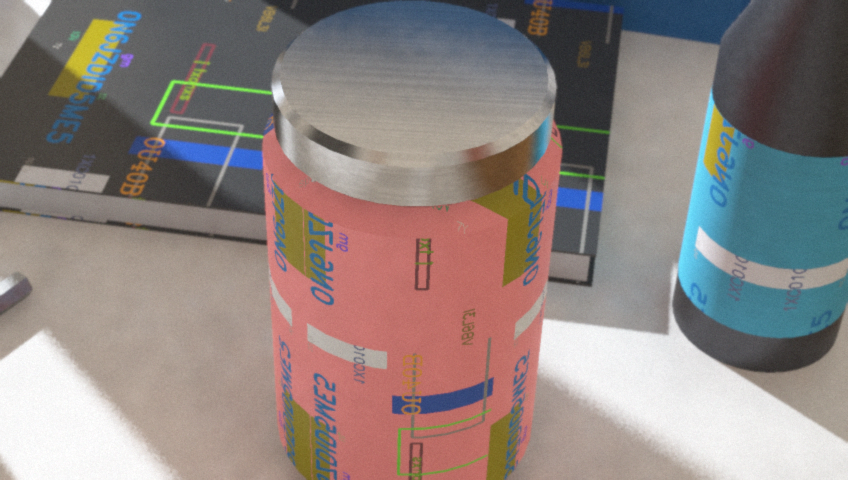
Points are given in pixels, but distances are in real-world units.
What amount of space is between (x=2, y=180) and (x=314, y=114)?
191 mm

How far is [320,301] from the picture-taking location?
0.358 m

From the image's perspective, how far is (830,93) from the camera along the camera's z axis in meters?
0.387

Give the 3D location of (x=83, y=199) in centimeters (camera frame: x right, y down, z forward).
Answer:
(-11.2, -1.3, 49.1)

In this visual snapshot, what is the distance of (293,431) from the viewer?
0.402 meters

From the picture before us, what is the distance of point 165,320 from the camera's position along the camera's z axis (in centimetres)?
46.2

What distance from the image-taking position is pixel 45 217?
0.497 metres

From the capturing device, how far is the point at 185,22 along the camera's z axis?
0.563 meters

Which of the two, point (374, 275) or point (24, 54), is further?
point (24, 54)

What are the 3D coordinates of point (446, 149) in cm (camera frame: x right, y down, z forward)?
(0.5, -2.0, 32.8)

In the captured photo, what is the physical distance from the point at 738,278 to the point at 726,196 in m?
0.027

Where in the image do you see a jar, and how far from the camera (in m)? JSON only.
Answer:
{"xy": [409, 241], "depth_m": 0.336}

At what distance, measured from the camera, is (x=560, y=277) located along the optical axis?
48.0cm

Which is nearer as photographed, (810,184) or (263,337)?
(810,184)

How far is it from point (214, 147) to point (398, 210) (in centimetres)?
18.3

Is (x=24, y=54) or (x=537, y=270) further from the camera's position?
(x=24, y=54)

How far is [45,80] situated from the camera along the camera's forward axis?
20.96 inches

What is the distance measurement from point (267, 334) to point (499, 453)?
3.73 inches
